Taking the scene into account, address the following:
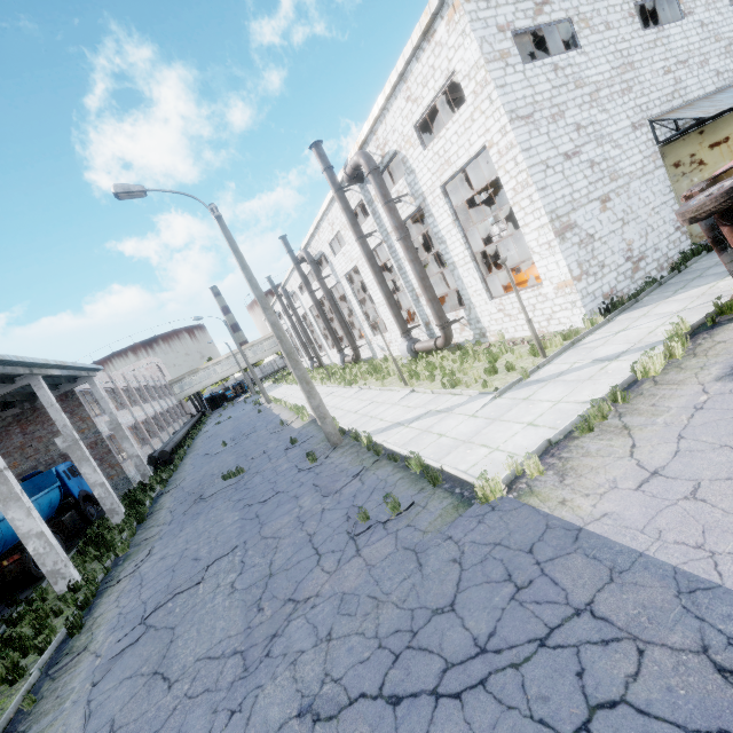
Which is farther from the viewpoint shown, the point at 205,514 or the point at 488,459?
the point at 205,514

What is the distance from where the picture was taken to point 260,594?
21.8 ft

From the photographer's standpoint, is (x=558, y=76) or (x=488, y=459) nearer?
(x=488, y=459)

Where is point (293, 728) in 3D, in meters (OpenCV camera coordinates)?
(-0.80, 3.96, 4.01)

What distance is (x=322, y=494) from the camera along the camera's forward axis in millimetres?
9352

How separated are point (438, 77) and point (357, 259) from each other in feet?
40.9

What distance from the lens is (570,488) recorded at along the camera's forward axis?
18.0 ft

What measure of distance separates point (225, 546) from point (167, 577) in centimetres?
161

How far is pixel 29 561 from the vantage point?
14180 mm

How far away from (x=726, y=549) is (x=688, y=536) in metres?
0.32

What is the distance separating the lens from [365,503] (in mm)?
7957

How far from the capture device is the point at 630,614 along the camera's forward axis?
3.52m

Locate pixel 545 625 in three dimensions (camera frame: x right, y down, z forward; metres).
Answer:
(1.85, 2.68, 3.78)

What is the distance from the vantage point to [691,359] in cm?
731

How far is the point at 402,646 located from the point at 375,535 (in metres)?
2.41

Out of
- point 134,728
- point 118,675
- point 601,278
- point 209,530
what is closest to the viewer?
point 134,728

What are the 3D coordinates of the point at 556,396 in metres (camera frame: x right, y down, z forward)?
(4.41, 0.71, 8.52)

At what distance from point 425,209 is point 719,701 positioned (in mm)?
16605

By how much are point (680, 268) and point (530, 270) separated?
17.2 feet

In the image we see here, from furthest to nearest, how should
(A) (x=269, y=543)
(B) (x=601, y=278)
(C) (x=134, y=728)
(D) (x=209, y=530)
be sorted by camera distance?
(B) (x=601, y=278) → (D) (x=209, y=530) → (A) (x=269, y=543) → (C) (x=134, y=728)

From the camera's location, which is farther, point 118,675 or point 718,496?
point 118,675

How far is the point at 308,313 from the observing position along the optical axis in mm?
41062

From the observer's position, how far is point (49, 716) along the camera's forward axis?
620 centimetres
